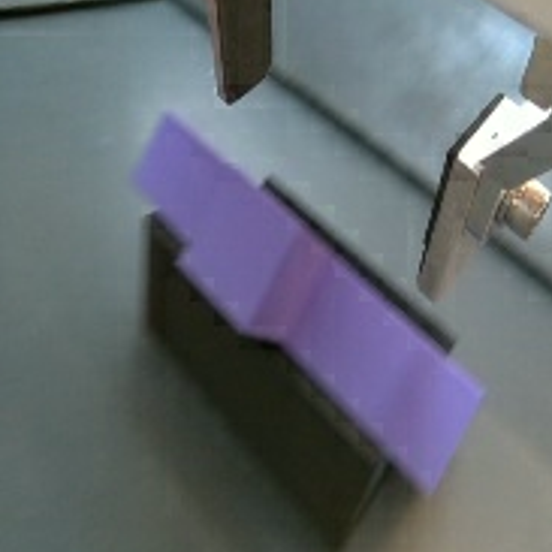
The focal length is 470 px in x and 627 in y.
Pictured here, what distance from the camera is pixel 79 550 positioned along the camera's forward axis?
168 mm

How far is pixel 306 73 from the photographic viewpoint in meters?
0.417

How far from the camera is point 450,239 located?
117 millimetres

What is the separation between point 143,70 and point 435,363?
0.320 m

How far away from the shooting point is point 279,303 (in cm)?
15.4

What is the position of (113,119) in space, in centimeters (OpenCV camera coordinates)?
(-11.4, -8.3, 33.6)

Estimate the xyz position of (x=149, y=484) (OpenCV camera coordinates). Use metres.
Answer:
(-0.049, 0.060, 0.187)

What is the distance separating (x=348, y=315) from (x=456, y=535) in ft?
0.312

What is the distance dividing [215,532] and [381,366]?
7.9 cm

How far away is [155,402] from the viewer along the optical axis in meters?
0.209

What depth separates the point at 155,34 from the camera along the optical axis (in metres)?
0.433

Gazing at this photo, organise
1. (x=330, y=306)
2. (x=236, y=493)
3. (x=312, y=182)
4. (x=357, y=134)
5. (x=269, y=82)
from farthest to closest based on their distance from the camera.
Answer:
(x=269, y=82) → (x=357, y=134) → (x=312, y=182) → (x=236, y=493) → (x=330, y=306)

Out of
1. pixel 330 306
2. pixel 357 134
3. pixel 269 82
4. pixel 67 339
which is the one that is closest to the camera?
pixel 330 306

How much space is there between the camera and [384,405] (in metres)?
0.157

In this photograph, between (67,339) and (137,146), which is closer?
(67,339)

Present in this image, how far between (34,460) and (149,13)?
1.220 feet

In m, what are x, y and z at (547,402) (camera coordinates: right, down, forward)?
(0.153, 0.054, 0.258)

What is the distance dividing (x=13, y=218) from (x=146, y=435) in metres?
0.127

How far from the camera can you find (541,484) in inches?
8.79

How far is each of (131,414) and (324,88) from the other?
0.284m

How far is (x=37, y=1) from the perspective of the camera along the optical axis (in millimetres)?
400

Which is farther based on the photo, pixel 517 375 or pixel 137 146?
pixel 137 146

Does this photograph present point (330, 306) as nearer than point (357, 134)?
Yes
